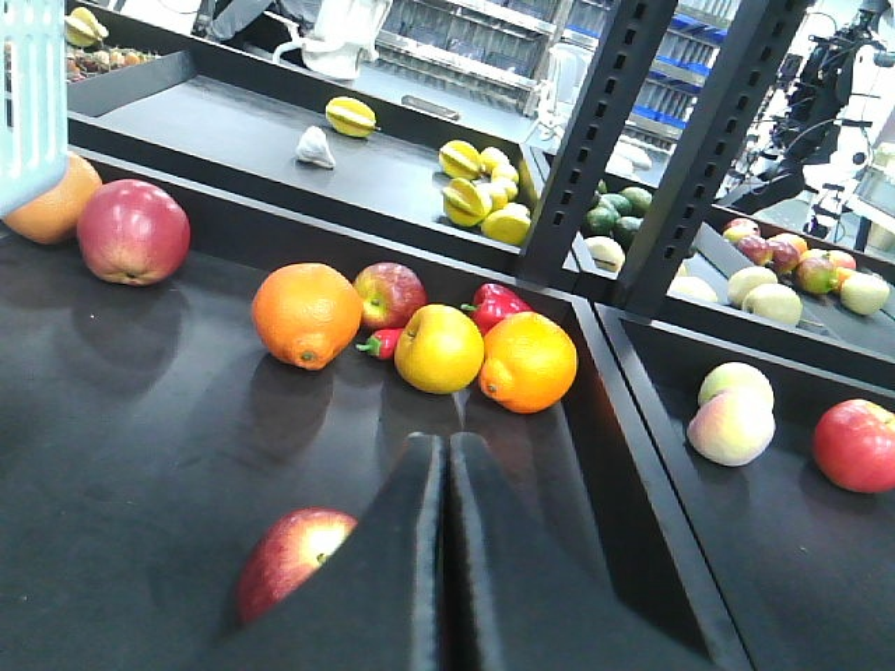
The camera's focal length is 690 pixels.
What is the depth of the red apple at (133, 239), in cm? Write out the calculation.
Actual size ~ 9.6 cm
Endpoints: (133, 179), (133, 284)
Apparent size = 284 - 179 = 105 px
Distance from the camera = focal length * actual size / apparent size = 690 * 9.6 / 105 = 63.1 cm
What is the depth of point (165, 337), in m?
0.61
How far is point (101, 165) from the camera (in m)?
0.73
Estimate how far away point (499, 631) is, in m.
0.06
